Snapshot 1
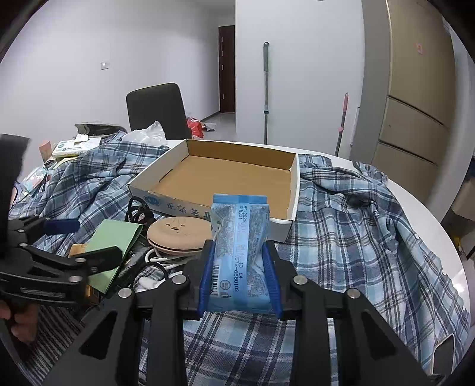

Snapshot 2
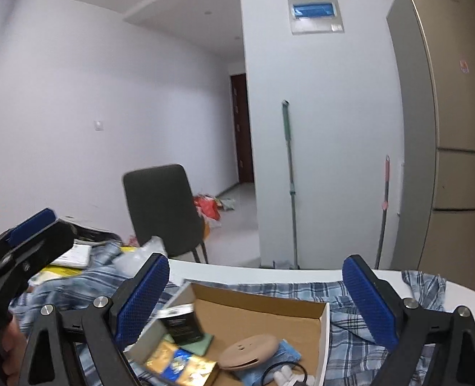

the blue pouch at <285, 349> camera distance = 0.224m.
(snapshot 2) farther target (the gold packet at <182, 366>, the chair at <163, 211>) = The chair.
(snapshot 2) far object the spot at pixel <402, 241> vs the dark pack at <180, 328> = The spot at pixel <402, 241>.
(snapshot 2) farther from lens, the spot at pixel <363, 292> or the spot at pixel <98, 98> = The spot at pixel <98, 98>.
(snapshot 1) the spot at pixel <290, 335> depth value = 0.126m.
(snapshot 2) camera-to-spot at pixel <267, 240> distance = 1.498m.
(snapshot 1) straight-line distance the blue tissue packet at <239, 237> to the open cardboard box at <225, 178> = 0.225m.
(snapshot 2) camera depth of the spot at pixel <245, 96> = 3.850m.
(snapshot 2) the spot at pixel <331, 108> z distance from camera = 1.123m.
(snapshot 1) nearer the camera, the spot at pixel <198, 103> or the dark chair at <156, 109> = The dark chair at <156, 109>.
